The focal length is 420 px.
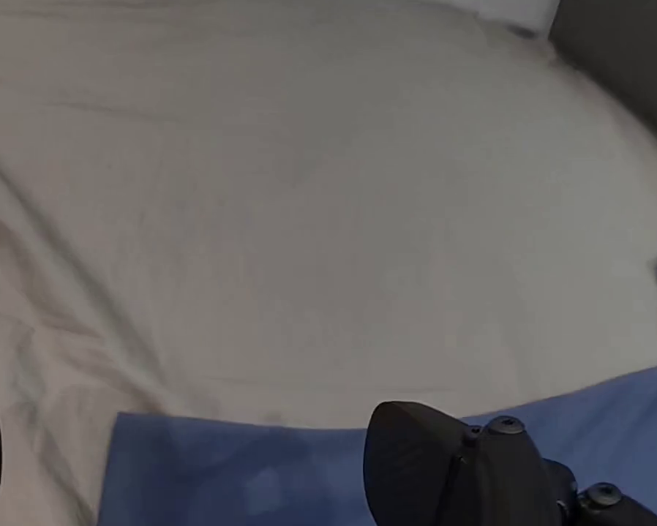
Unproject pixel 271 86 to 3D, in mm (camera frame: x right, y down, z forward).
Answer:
(-49, -173, 384)

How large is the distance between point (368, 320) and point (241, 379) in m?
0.08

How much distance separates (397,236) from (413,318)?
65 mm

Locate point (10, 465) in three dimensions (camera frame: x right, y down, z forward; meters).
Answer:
(-0.115, 0.087, 0.119)

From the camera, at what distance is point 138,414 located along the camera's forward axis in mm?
154

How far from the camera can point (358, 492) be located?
16.5 cm

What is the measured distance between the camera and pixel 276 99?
36.7 cm

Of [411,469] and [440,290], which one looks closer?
[411,469]

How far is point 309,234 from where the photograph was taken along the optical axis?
10.21 inches

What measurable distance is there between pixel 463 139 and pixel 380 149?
12.7cm

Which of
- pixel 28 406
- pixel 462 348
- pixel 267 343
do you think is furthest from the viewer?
pixel 462 348

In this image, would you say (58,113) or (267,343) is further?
(58,113)

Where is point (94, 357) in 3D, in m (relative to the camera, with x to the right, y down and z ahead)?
(-0.100, 0.045, 0.162)

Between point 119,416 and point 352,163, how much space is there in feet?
0.82

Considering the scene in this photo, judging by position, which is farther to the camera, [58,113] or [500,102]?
[500,102]

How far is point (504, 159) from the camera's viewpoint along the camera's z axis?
428mm

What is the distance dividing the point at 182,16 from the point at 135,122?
300 mm

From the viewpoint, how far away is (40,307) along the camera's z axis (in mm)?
165

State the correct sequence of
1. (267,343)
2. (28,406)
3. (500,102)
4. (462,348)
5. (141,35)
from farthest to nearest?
(500,102) > (141,35) > (462,348) > (267,343) > (28,406)

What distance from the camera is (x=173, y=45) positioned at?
0.40 m

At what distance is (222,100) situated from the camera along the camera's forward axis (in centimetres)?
34.0

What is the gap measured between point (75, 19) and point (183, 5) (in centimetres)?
17.3

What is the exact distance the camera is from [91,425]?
5.65 inches
